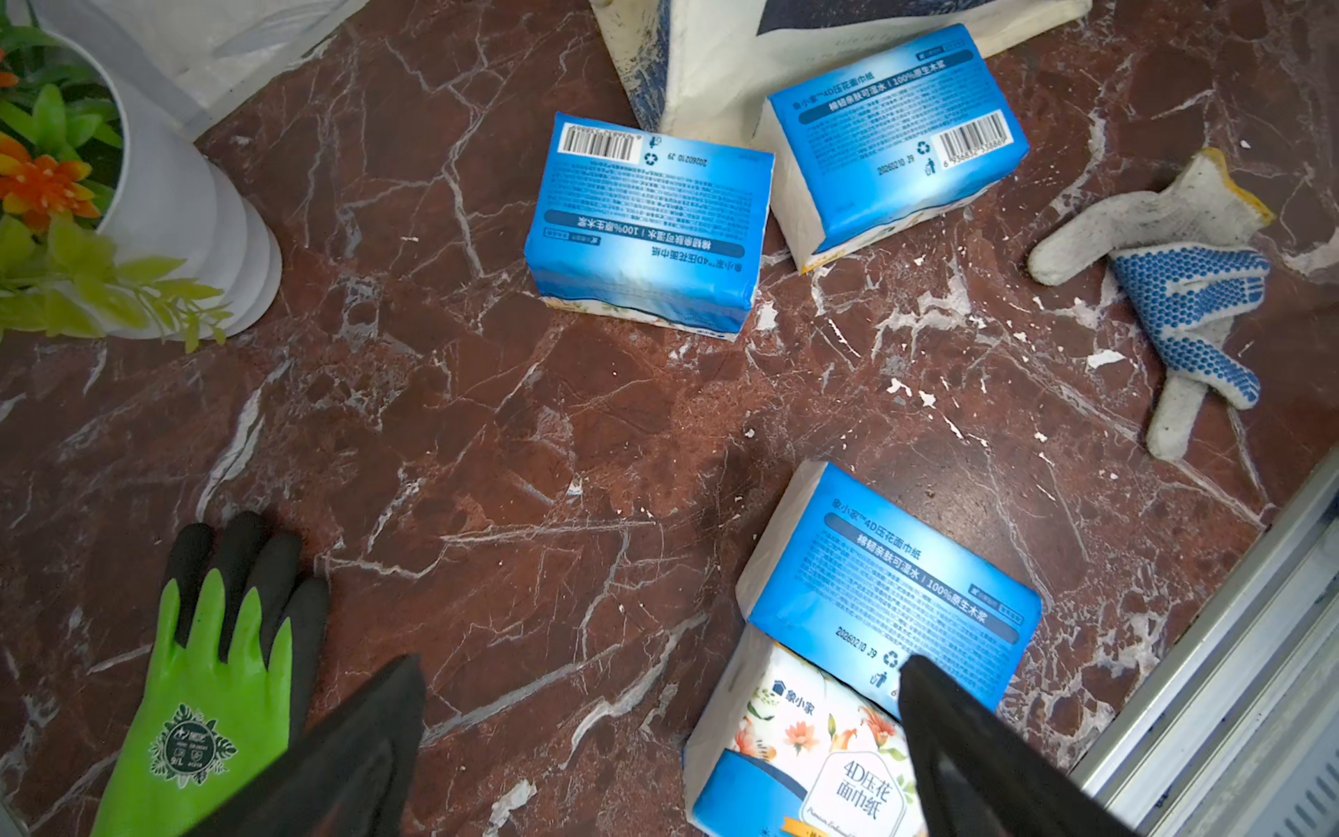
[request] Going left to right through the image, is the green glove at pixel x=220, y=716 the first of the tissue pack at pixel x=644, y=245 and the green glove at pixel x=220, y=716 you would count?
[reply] yes
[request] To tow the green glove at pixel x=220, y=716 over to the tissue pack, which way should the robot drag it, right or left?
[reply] right
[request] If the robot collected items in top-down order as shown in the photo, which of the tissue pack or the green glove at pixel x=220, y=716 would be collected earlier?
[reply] the tissue pack
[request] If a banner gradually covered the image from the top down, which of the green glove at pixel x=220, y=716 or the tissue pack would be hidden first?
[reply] the tissue pack
